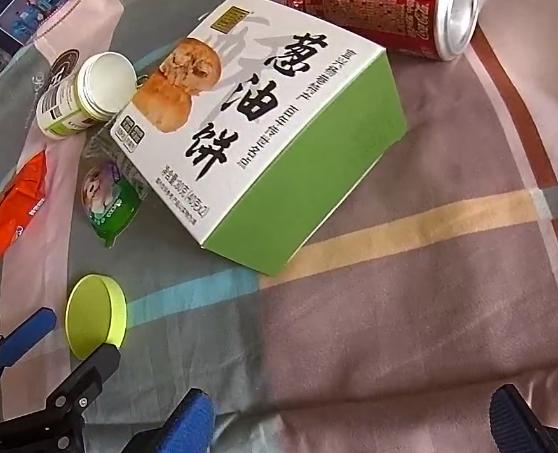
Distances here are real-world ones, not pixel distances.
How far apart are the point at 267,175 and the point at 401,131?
80mm

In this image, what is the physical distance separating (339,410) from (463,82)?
170 mm

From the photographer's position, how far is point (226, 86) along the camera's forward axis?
151mm

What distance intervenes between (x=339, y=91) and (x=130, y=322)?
17.4 cm

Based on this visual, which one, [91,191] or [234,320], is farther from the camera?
[91,191]

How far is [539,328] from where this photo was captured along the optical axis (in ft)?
0.406

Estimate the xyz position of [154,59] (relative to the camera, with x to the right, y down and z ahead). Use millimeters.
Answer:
(-109, -142, 300)

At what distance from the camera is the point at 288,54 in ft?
0.470

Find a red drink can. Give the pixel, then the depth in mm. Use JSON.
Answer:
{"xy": [384, 4], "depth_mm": 161}

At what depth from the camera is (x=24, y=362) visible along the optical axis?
0.266 metres

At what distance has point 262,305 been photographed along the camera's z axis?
0.605 ft

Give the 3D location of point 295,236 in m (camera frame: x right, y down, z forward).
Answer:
(0.008, 0.004, 0.175)

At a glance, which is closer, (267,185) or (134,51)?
(267,185)

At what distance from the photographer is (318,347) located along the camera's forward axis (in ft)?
0.543

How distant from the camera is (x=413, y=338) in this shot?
148 mm

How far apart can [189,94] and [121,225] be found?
11.8 centimetres

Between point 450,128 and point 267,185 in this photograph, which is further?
point 450,128

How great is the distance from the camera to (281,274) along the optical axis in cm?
18.5
